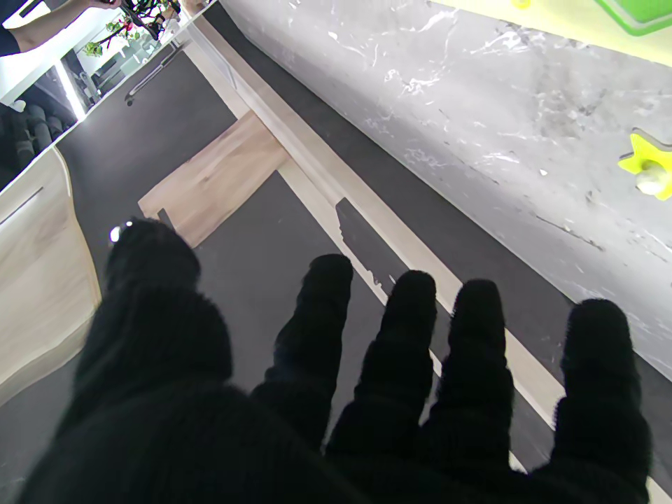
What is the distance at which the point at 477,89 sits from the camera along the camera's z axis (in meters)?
0.245

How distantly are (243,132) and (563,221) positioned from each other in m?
0.633

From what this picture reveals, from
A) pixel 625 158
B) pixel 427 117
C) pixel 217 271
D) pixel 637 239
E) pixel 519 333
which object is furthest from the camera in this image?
pixel 217 271

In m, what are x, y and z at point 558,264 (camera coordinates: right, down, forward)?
(0.194, 0.011, 0.333)

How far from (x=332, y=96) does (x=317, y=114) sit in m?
0.089

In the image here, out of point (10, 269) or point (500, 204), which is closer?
point (500, 204)

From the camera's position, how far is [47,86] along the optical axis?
2427 millimetres

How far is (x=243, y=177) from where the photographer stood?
70.8 centimetres

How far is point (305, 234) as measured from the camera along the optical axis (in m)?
0.615

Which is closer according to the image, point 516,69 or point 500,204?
point 516,69

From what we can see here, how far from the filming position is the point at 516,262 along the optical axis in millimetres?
413

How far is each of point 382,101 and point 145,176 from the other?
0.598 metres

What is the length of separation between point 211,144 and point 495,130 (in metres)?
0.638

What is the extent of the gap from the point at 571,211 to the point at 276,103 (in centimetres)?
50.7

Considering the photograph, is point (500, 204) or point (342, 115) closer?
point (500, 204)

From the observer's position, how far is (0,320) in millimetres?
713

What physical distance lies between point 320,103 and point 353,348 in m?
0.367

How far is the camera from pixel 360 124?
49.3 cm

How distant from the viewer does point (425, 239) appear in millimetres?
494

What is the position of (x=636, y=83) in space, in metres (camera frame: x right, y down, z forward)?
(0.124, -0.069, 0.156)

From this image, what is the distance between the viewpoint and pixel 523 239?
353 mm

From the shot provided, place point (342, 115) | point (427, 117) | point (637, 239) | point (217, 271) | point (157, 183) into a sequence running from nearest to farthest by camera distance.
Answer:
1. point (637, 239)
2. point (427, 117)
3. point (342, 115)
4. point (217, 271)
5. point (157, 183)

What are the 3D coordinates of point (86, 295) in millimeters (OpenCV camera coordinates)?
(-449, 78, 679)
